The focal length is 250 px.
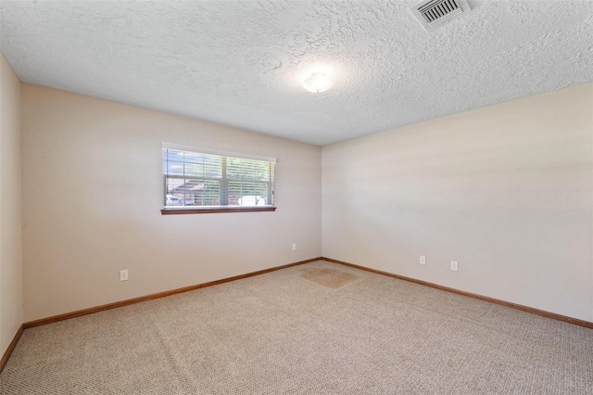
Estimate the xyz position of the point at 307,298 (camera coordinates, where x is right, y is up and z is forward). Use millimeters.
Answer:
(131, -1236, 3027)

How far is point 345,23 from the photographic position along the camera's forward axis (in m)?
1.55

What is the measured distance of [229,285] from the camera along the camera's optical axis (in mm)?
3498

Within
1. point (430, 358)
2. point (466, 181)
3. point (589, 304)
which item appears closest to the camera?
point (430, 358)

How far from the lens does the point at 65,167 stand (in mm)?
2500

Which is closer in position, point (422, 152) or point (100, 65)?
point (100, 65)

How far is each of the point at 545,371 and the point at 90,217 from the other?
4.16 m

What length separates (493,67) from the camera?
6.77 feet

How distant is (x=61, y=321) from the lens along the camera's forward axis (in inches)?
95.3

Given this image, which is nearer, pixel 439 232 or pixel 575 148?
pixel 575 148

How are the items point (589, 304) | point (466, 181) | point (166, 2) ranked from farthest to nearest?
point (466, 181) > point (589, 304) > point (166, 2)

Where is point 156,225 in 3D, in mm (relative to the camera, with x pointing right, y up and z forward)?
(-1726, -348, 3027)

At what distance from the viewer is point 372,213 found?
4.18m

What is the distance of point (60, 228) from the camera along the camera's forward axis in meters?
2.47

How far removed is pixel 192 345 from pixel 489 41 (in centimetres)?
322

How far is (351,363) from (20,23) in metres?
3.16

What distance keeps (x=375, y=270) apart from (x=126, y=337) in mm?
3404

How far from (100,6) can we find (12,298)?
7.74ft

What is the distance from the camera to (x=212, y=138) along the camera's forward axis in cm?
352

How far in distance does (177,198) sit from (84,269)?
1.18 metres

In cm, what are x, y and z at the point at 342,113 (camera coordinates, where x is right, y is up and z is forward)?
(59, 108, 316)

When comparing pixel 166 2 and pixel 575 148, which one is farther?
pixel 575 148

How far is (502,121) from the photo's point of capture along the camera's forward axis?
2861 mm
